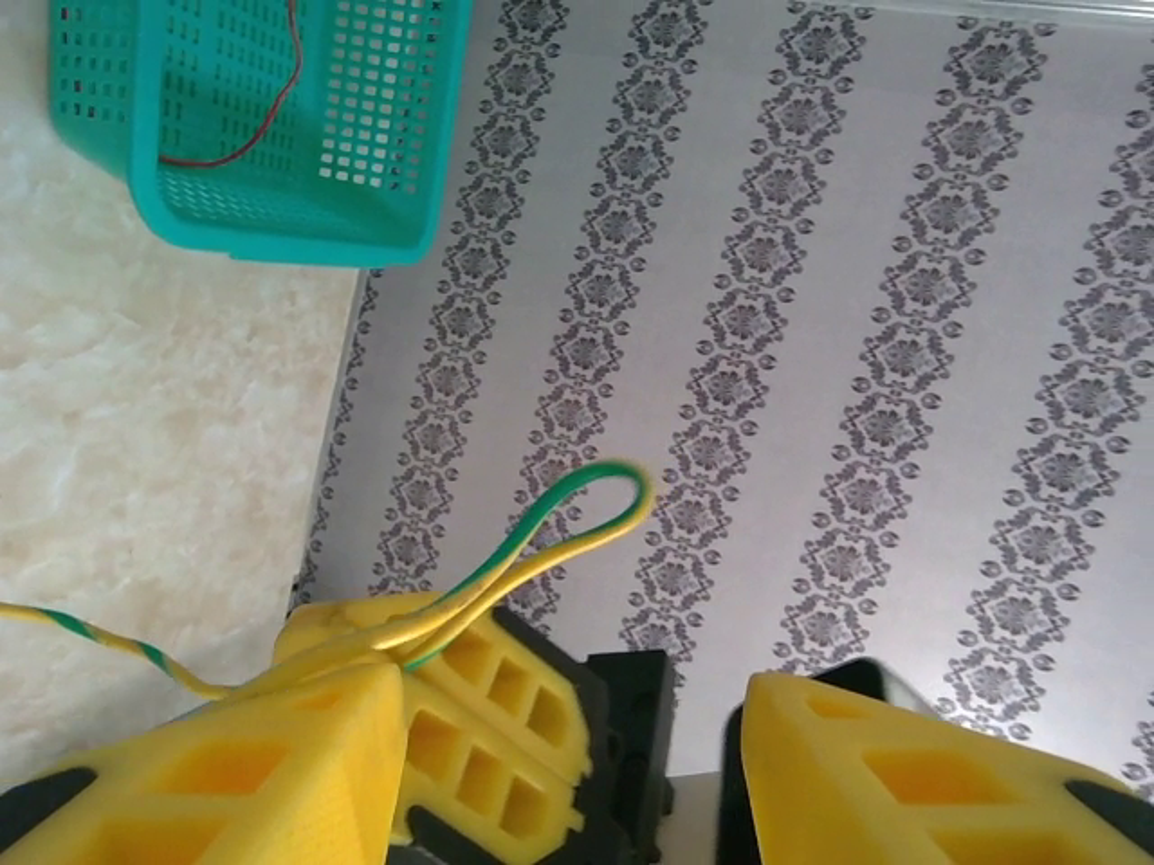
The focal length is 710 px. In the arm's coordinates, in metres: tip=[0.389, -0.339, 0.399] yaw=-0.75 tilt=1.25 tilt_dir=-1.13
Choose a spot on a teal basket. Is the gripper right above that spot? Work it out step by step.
Teal basket: at (154, 76)
Where the gripper would land: left of the image
Offset right in the image ~ 0.201 m
Offset up in the image ~ -0.021 m
Image right, in the arm's axes = (cos(yaw), sin(yaw)) = (cos(-0.75), sin(-0.75)) = (0.732, -0.682)
Image up, in the arm's axes = (-sin(yaw), cos(yaw)) = (0.682, 0.732)
Move = offset right * image right + offset up * image up = 0.201 * (0.732, -0.682) + (-0.021) * (0.682, 0.732) = (0.133, -0.152) m
Target = tip + move = (0.389, -0.339) + (0.133, -0.152) = (0.522, -0.491) m
Distance to move = sqrt(0.133**2 + (-0.152)**2) = 0.202 m
Lined up (within 0.02 m)? 0.202 >= 0.02, so no
